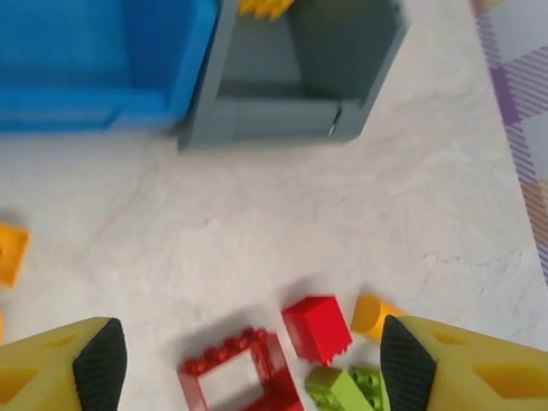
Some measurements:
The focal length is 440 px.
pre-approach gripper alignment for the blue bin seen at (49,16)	5 inches to the left / 2 inches up.
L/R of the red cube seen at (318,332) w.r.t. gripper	Right.
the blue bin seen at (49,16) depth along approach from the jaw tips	10 inches.
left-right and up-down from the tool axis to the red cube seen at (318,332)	2 inches to the right / 7 inches down.
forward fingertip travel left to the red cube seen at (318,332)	6 inches.
